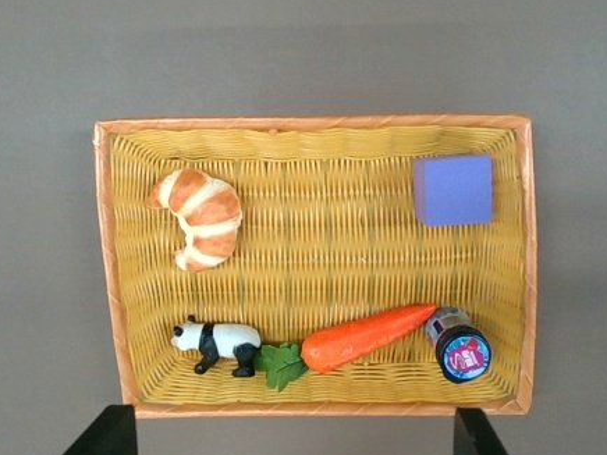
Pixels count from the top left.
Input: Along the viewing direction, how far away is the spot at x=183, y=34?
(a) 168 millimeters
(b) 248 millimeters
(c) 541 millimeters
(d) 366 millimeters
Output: (c) 541 millimeters
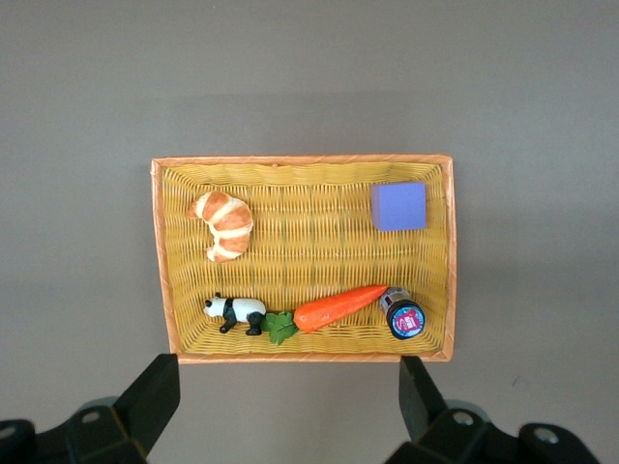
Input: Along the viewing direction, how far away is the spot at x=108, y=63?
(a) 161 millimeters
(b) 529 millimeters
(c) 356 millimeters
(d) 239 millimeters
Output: (b) 529 millimeters
